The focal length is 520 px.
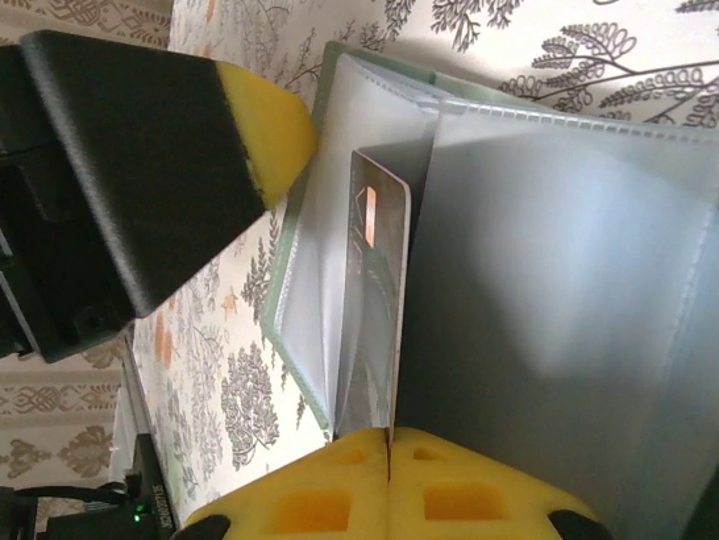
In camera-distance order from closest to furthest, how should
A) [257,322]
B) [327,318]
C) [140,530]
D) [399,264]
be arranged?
[399,264], [327,318], [257,322], [140,530]

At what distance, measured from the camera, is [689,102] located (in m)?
0.07

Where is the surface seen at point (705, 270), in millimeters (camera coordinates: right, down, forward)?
(44, 0, 64)

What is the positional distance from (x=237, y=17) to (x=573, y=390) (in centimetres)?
27.7

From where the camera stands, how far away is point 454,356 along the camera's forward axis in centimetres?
10.4

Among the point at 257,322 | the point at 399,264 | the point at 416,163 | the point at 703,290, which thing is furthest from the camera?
the point at 257,322

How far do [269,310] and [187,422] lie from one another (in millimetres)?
160

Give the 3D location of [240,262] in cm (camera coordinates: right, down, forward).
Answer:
(-5.6, -0.4, 24.6)

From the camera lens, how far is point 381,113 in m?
0.12

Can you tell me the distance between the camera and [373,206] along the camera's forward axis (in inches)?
4.20

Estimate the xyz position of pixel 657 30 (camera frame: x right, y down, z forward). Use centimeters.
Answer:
(4.5, -3.6, 7.4)

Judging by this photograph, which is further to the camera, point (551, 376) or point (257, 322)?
point (257, 322)

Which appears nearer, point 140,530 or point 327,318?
point 327,318

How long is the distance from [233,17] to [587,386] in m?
0.29

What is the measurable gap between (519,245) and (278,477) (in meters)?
0.05

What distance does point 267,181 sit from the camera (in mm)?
124

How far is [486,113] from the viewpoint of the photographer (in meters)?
0.10

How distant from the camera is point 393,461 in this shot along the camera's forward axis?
7.7cm

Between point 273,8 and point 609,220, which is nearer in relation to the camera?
point 609,220

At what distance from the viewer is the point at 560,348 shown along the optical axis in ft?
0.27

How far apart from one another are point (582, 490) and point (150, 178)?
100 millimetres

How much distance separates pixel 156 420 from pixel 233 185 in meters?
0.34

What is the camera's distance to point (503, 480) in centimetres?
7.1
